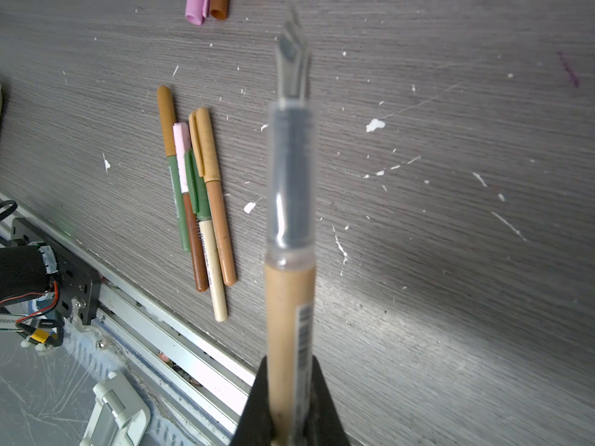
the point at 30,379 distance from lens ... 35.1 cm.
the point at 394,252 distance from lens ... 15.8 cm.
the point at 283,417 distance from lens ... 6.4 cm.
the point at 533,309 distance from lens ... 13.3 cm.
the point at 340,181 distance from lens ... 16.9 cm.
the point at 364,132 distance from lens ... 16.1 cm.
